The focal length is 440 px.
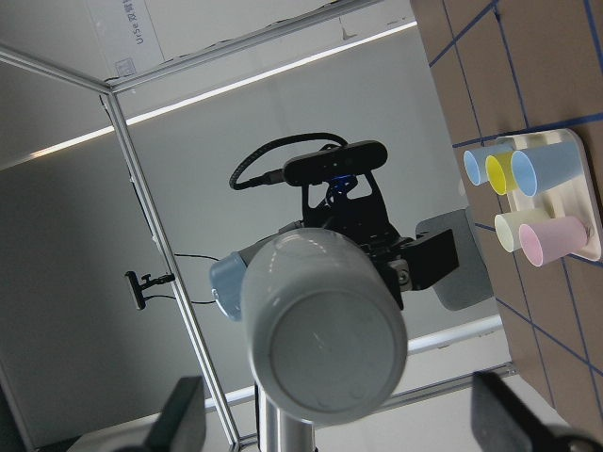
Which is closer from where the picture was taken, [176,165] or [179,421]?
[179,421]

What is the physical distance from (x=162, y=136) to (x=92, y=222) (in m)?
0.666

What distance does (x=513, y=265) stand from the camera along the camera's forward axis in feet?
3.580

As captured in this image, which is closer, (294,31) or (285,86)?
(294,31)

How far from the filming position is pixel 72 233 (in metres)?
2.619

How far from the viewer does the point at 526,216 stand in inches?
32.86

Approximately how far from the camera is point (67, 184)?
8.477ft

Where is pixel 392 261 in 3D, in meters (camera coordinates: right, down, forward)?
(0.054, 0.021, 0.264)

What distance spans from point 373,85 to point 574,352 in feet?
6.148

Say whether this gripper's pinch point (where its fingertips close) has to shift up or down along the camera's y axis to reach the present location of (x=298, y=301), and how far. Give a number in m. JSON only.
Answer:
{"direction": "up", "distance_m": 0.020}

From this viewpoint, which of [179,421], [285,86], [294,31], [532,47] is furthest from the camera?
[285,86]

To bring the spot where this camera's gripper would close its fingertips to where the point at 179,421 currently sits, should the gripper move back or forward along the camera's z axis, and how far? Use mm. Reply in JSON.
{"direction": "back", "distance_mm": 43}

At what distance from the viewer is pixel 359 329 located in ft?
0.719

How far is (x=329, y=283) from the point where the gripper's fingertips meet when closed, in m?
0.063

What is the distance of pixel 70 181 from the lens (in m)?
2.580

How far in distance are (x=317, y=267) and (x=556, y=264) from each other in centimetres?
81.3

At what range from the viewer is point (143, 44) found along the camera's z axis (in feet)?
8.143

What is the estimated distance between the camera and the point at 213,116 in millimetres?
2519

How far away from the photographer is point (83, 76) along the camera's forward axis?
3.895ft

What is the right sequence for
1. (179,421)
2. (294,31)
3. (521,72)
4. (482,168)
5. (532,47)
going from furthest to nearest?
(294,31)
(482,168)
(521,72)
(532,47)
(179,421)

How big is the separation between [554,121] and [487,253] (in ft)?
2.016

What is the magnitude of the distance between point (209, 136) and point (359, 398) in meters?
2.460

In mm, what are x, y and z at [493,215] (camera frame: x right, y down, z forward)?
(488, -28, 1126)

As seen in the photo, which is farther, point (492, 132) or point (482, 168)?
point (492, 132)

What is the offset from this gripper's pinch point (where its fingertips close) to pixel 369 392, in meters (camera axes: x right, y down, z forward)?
(0.022, 0.026, 0.061)

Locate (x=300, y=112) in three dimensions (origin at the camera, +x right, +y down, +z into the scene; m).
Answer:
(-0.019, -0.646, 2.490)

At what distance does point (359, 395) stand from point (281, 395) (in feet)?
0.130
